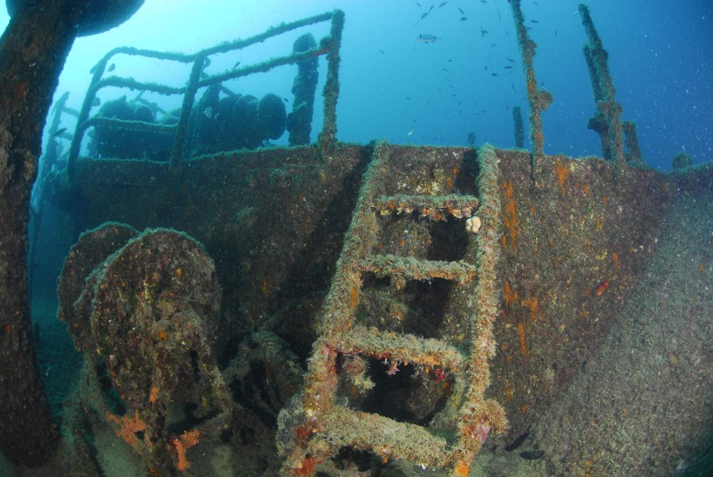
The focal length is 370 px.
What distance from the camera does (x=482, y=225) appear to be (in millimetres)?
2850

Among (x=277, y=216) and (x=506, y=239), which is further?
(x=277, y=216)

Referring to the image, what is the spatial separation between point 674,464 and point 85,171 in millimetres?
8097

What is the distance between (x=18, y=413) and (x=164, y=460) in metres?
1.35

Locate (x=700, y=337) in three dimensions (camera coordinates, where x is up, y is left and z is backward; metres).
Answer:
(-0.92, -3.20, -3.46)

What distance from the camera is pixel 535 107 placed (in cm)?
402

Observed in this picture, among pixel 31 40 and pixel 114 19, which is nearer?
pixel 31 40

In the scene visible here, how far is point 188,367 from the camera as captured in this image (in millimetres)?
3410

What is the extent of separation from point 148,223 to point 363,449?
15.9ft

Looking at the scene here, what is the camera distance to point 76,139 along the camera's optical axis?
6.64m

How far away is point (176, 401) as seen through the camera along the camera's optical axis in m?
3.53

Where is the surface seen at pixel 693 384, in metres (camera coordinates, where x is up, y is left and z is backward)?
(-1.27, -2.93, -3.23)

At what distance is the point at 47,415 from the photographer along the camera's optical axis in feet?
10.8

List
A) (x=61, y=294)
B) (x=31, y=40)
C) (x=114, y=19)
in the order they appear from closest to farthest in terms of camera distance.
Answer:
1. (x=31, y=40)
2. (x=61, y=294)
3. (x=114, y=19)

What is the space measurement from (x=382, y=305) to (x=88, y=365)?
2.81 m

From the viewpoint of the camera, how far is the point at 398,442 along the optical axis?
2.08 metres

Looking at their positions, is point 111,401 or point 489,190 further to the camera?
point 111,401

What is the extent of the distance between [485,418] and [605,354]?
2268mm

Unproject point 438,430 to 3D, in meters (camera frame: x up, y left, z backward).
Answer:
(-1.21, -0.52, -2.35)

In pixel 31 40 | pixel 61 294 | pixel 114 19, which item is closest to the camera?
pixel 31 40

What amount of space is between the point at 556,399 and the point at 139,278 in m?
3.97

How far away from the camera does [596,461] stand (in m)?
3.06

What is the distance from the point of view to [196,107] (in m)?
9.56
